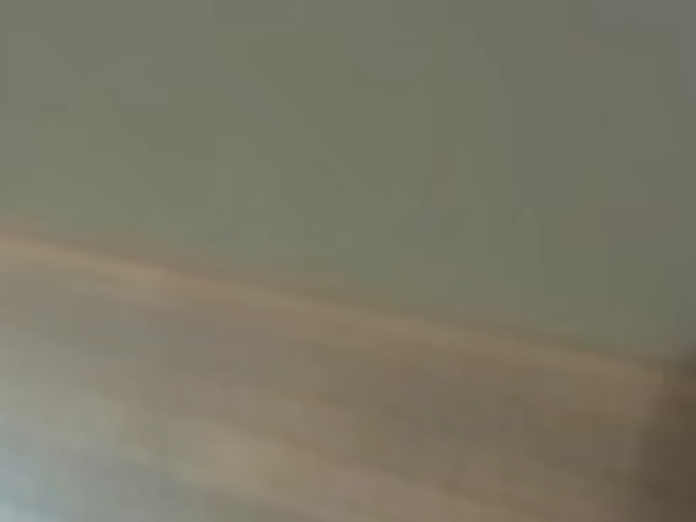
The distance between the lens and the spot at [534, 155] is 51 cm.
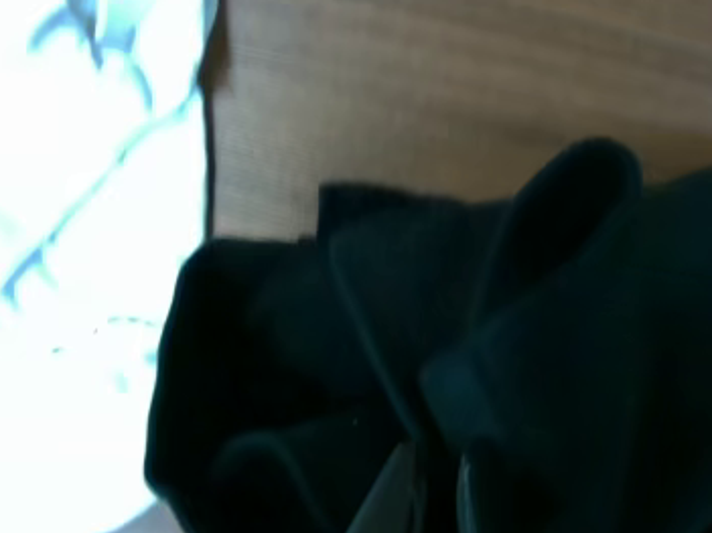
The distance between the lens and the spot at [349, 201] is 28 cm.
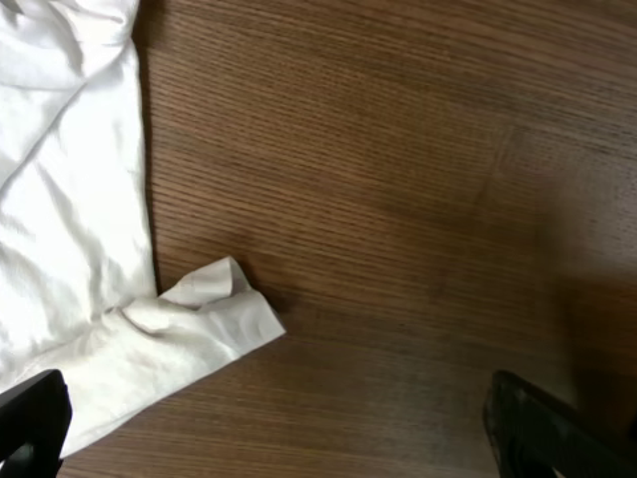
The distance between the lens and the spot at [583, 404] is 25 cm.
